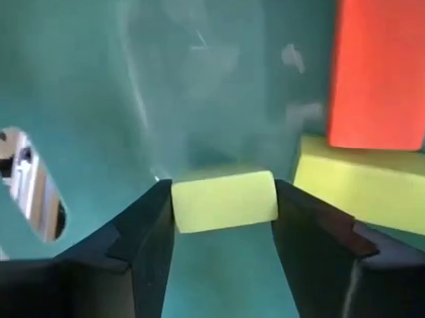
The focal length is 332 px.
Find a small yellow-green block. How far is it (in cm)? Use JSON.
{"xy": [224, 199], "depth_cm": 9.4}
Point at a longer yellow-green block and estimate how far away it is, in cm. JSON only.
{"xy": [386, 191], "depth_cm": 12.4}
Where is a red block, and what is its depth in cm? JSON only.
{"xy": [392, 50], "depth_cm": 9.4}
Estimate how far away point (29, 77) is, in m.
0.11
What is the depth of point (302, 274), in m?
0.08
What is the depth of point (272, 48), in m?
0.12
